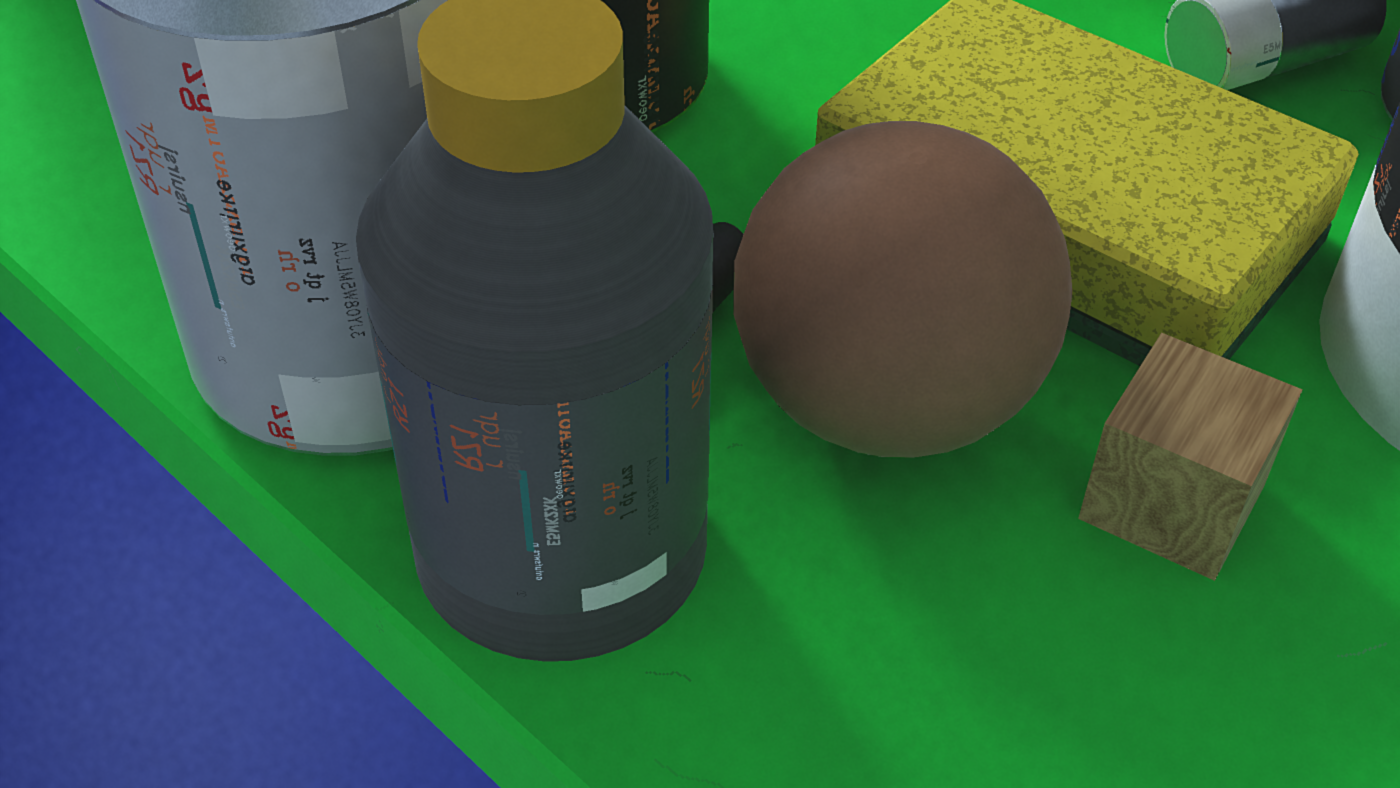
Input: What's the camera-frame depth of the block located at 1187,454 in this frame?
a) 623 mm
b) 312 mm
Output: b
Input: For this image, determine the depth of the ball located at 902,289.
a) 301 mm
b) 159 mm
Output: a
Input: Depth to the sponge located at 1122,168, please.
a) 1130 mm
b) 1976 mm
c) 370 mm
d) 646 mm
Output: c
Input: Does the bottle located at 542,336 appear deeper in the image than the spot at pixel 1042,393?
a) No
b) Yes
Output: a
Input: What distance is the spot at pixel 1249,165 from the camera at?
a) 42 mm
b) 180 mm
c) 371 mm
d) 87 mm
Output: c
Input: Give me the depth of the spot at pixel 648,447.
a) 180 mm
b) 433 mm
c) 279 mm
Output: c
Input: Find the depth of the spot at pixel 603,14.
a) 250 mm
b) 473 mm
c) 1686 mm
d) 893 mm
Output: a
